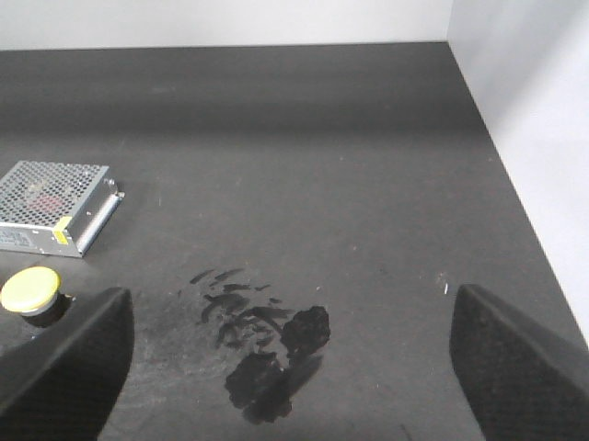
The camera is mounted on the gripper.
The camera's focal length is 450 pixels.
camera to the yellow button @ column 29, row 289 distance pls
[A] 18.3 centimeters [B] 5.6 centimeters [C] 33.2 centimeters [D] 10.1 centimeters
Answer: C
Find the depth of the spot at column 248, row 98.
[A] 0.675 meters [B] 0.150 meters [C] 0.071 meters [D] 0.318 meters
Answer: A
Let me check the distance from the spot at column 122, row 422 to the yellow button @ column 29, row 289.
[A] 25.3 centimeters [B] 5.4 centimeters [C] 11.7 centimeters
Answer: C
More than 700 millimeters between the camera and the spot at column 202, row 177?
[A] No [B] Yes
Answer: A
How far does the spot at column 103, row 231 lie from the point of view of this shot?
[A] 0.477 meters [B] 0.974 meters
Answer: A
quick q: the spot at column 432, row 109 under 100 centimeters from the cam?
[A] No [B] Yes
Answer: B
